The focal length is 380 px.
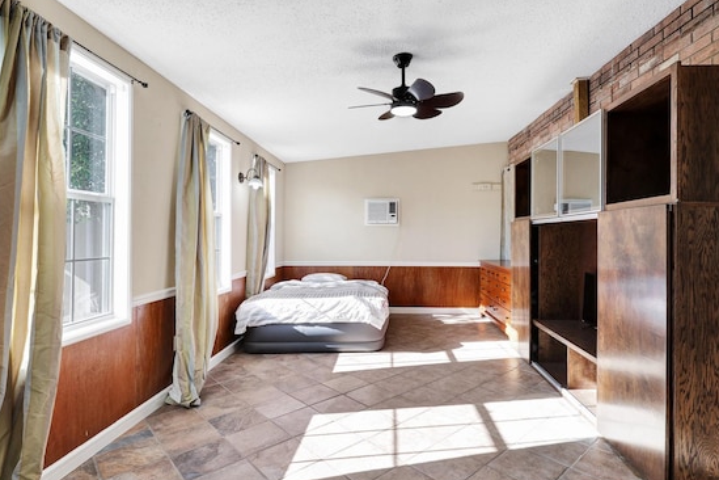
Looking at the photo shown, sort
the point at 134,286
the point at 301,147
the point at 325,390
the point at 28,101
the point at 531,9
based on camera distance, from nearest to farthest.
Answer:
the point at 28,101, the point at 531,9, the point at 134,286, the point at 325,390, the point at 301,147

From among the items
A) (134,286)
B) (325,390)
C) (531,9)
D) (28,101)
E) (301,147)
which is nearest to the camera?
(28,101)

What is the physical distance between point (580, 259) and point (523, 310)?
2.52 feet

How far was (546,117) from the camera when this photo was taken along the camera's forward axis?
4.54m

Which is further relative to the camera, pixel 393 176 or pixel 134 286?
pixel 393 176

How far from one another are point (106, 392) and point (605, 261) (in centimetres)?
332

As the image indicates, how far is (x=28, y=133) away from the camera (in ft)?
5.94

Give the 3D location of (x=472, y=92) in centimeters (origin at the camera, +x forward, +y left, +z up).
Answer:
(374, -114, 150)

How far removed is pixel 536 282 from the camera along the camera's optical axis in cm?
369

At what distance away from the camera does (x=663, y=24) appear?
2.49 m

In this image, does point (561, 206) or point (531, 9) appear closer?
point (531, 9)

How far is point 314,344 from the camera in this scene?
14.1 ft

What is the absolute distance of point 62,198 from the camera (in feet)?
6.55

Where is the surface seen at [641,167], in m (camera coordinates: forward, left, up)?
(2.38, -1.84, 0.48)

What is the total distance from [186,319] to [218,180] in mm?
1773

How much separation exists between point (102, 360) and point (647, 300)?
3.25m

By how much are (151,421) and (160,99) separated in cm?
245

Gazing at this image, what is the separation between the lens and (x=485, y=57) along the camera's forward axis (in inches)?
116

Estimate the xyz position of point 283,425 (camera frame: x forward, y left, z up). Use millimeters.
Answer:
(2704, 534, -1308)

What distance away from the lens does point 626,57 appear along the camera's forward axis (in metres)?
2.90

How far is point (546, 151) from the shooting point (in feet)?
10.8

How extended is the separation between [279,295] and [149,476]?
2465mm

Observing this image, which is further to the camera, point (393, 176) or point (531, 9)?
point (393, 176)
